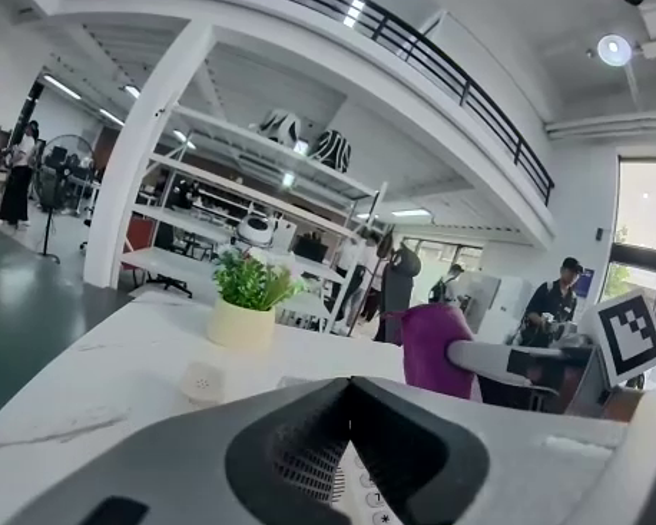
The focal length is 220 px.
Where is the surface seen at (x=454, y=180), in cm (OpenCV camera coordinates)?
(177.3, -118.7, 265.8)

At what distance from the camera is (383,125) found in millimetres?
2194

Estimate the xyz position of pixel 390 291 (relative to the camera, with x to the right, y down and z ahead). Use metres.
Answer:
(0.312, 0.148, 1.050)

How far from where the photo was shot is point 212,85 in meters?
2.424

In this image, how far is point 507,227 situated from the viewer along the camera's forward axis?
308.5cm

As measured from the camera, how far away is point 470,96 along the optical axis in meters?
1.978

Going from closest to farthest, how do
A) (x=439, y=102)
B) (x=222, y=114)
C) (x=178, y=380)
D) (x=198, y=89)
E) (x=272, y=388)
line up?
(x=178, y=380)
(x=272, y=388)
(x=439, y=102)
(x=198, y=89)
(x=222, y=114)

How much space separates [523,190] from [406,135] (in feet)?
5.656

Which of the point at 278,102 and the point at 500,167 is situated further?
the point at 278,102

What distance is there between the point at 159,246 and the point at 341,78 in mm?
2582

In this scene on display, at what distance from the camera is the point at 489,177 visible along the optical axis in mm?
1994

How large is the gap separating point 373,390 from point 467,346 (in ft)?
0.449

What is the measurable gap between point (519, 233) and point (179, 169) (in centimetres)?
484.1

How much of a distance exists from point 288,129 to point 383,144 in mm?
1469

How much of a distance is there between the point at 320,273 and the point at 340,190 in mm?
938

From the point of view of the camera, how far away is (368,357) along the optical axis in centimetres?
50.5

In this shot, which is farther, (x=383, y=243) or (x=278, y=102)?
(x=278, y=102)

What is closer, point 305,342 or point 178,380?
point 178,380

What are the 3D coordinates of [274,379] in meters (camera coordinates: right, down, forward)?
(-0.088, 0.185, 0.317)

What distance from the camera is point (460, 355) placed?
0.561ft

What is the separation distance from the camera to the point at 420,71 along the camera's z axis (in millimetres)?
1794

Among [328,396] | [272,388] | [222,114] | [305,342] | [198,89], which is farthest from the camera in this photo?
[222,114]

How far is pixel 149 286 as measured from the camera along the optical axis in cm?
213.3
